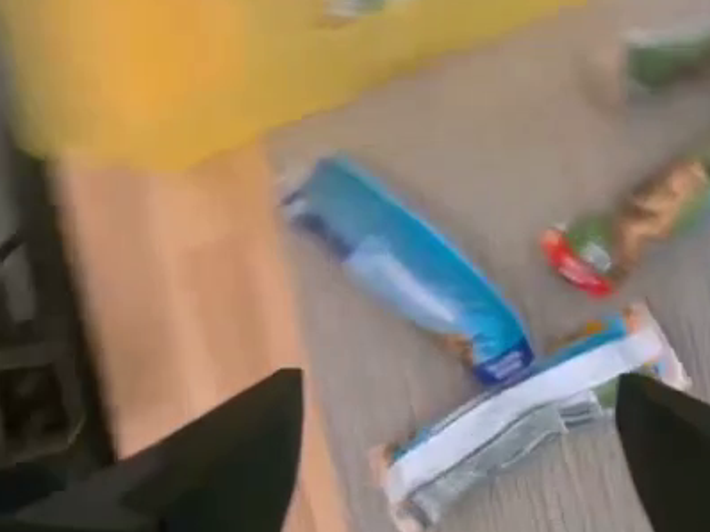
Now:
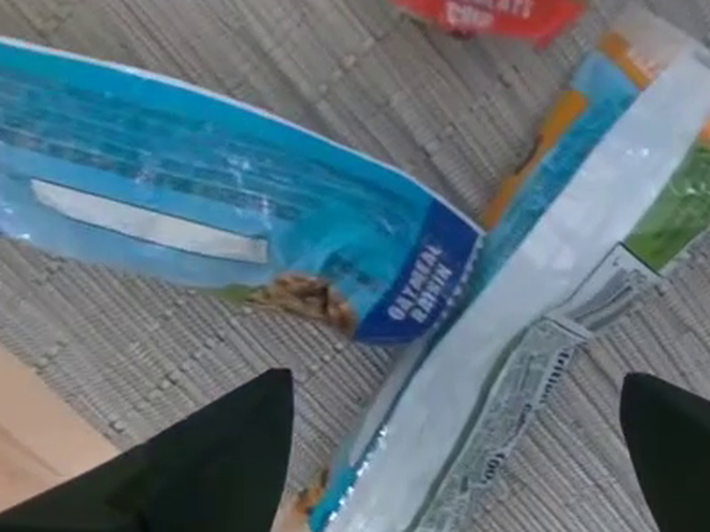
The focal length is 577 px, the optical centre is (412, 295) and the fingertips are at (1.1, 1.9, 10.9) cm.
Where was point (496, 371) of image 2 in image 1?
[517, 419]
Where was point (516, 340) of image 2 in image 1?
[532, 409]
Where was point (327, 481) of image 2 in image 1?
[413, 437]
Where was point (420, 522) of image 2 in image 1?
[448, 474]
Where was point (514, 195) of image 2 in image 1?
[558, 350]
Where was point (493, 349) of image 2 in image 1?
[520, 408]
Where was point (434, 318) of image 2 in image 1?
[503, 380]
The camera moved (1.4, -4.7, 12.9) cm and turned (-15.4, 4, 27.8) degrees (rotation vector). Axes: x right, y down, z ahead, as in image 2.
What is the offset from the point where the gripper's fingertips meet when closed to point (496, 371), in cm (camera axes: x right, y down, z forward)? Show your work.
Match in image 1: (517, 419)
Lens distortion: small
Without the rotation = (517, 419) rotated by (15.4, -4, -27.8) degrees = (484, 215)
Parallax in y = 215 - 371 = -156 px
Pixels from centre = 215 - 295 = -80 px
Depth = (focal length × move down - pixels from centre × move ahead) / parallax = (577 × (-4.7) - (-80) × 12.9) / (-156) = (-2711.9 - (-1032)) / (-156) = -1679.9 / (-156) = 10.8 cm
Right of the camera = (x - centre x) × depth / focal length = (496 - 412) × 10.8 / 577 = 1.6 cm
Down from the camera = (y - centre y) × depth / focal length = (371 - 295) × 10.8 / 577 = 1.4 cm
From the fingertips = (right, down, depth) - fingertips = (1.6, 1.4, 10.8) - (1.1, 1.9, 10.9) = (0.5, -0.5, -0.1) cm
Is that point where the fingertips would close? yes
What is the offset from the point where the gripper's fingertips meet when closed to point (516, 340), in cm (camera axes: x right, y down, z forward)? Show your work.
Match in image 1: (532, 409)
Lens distortion: small
Without the rotation = (532, 409) rotated by (15.4, -4, -27.8) degrees = (493, 200)
Parallax in y = 200 - 340 = -140 px
Pixels from centre = 200 - 295 = -95 px
Depth = (focal length × move down - pixels from centre × move ahead) / parallax = (577 × (-4.7) - (-95) × 12.9) / (-140) = (-2711.9 - (-1225.5)) / (-140) = -1486.4 / (-140) = 10.6 cm
Right of the camera = (x - centre x) × depth / focal length = (516 - 412) × 10.6 / 577 = 1.9 cm
Down from the camera = (y - centre y) × depth / focal length = (340 - 295) × 10.6 / 577 = 0.8 cm
From the fingertips = (right, down, depth) - fingertips = (1.9, 0.8, 10.6) - (1.1, 1.9, 10.9) = (0.8, -1.1, -0.3) cm
Is that point where the fingertips would close? maybe
